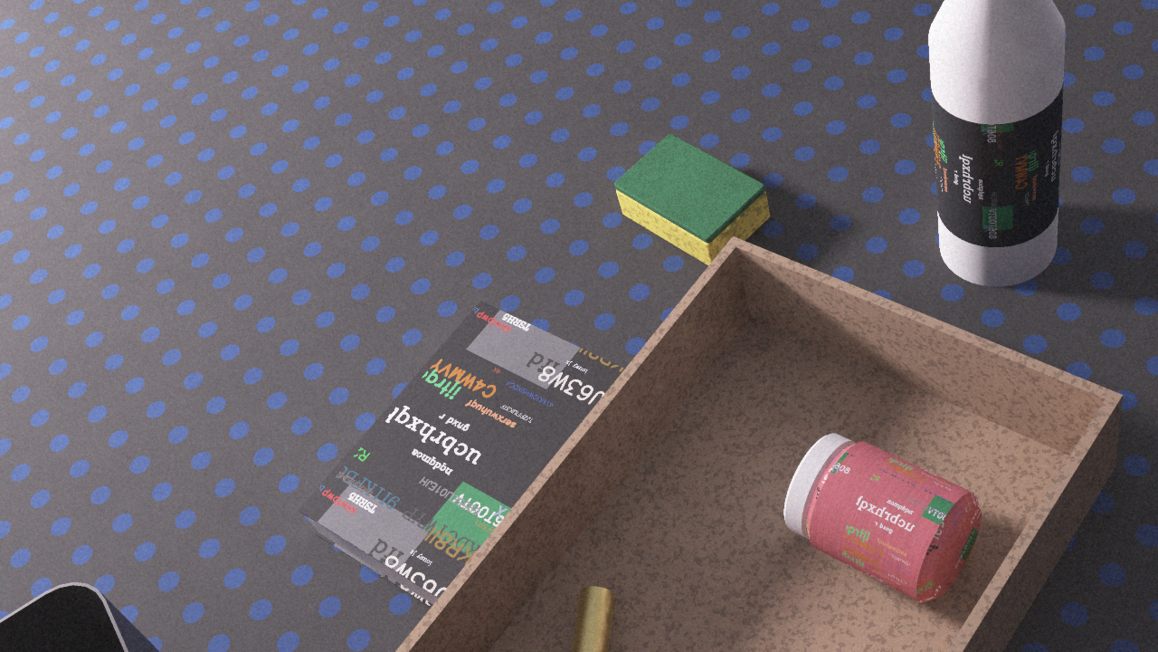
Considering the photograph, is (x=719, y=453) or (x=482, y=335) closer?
(x=719, y=453)

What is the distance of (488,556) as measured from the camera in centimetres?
84.8

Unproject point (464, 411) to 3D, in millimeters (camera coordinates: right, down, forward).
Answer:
(-75, 56, 969)

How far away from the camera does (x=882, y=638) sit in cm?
83.9

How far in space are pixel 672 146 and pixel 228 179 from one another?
38.0cm

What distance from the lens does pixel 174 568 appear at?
0.983 meters

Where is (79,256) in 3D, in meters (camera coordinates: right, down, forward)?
(-0.402, -0.056, 1.193)

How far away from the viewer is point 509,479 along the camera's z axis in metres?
0.928

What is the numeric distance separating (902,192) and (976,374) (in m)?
0.202

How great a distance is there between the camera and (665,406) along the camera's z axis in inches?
37.46

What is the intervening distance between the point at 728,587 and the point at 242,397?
390mm

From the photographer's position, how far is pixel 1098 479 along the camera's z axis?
851 mm

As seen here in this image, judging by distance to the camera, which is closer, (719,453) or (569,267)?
(719,453)

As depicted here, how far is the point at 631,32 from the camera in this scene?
121.1 cm

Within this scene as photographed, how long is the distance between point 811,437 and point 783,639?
138 mm

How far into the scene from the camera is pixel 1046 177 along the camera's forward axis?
2.970 ft

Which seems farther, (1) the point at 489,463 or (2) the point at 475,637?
(1) the point at 489,463
